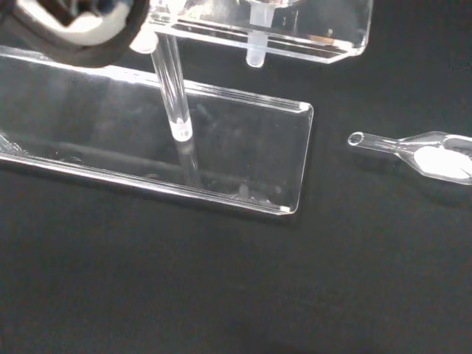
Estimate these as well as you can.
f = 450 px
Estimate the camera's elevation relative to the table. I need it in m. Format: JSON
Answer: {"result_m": 0.33}
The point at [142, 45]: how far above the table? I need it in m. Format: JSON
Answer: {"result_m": 0.15}
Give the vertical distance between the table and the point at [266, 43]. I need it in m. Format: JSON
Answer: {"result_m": 0.18}
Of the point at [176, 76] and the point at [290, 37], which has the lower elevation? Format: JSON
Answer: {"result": "point at [176, 76]"}
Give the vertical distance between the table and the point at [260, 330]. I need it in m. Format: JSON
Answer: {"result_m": 0.00}
